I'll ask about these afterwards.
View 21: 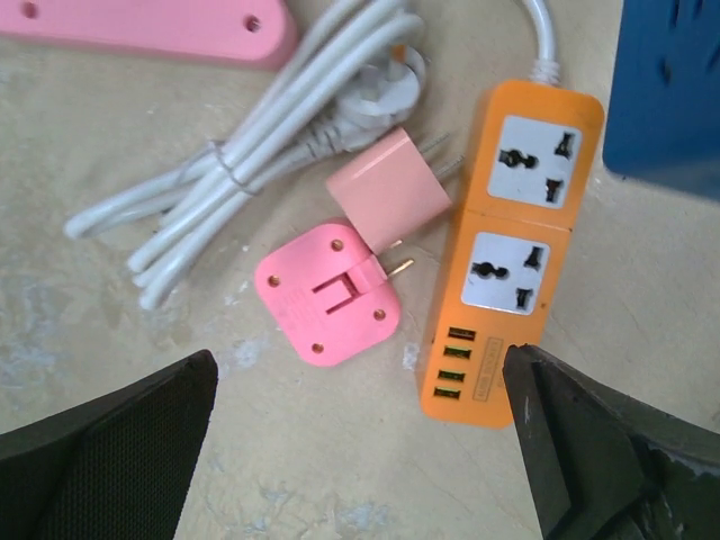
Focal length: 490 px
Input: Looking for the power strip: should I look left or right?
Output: right
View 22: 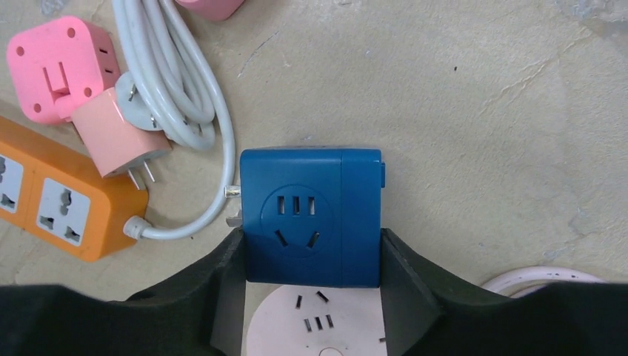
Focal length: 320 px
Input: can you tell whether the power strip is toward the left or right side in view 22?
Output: left
